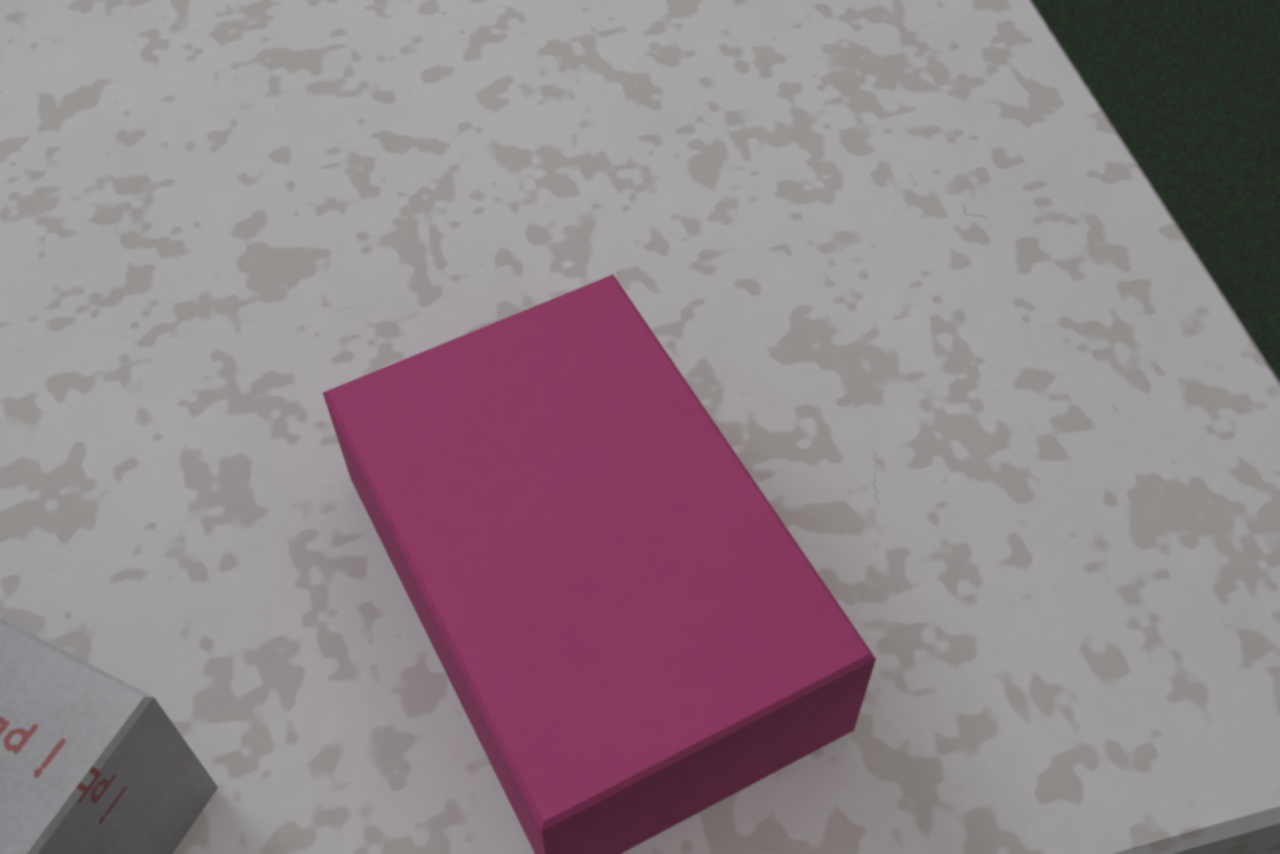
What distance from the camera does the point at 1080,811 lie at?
0.217 meters

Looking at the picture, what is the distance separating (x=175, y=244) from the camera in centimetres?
28.4

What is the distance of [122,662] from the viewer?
23.2 cm

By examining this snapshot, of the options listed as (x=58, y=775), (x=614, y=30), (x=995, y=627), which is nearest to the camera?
(x=58, y=775)

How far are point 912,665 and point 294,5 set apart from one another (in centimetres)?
20.7

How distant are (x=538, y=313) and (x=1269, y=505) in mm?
132

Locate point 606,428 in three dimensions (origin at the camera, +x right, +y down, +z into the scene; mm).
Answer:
(-5, 0, 224)

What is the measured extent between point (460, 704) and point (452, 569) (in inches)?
1.17

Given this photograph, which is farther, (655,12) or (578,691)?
(655,12)

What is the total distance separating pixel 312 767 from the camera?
221mm

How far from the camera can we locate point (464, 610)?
20.5cm

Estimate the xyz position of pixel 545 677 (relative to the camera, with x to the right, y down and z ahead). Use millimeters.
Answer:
(-13, 35, 199)

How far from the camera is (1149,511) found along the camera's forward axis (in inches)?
9.72

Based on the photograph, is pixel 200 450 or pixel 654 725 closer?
pixel 654 725

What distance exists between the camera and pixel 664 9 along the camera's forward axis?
0.323 metres

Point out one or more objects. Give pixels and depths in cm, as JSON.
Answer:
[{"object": "box", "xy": [597, 572], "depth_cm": 20.9}]

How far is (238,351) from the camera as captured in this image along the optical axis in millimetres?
268

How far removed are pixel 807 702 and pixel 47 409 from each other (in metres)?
0.152
